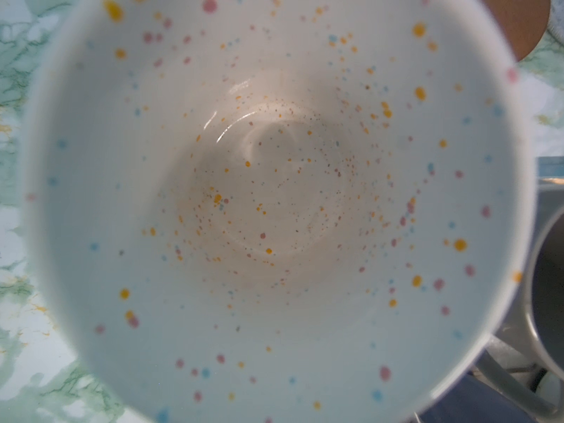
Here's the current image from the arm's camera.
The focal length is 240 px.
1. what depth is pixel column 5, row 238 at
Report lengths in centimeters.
19.1cm
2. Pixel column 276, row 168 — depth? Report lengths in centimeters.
12.4cm
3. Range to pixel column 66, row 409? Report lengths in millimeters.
204mm
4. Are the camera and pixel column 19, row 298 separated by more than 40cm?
no
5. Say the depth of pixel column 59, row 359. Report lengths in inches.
7.9in
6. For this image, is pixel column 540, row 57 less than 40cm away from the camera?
yes
